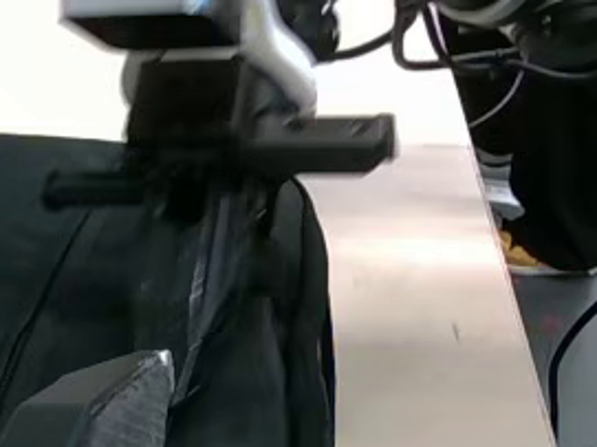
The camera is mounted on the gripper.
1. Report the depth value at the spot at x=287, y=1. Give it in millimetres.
291 mm
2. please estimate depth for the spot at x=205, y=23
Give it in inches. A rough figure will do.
10 in
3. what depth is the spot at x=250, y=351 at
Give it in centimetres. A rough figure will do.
30 cm
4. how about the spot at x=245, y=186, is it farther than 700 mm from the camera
no
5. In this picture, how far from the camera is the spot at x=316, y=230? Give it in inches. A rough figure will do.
15 in
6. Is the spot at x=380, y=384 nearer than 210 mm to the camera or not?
no
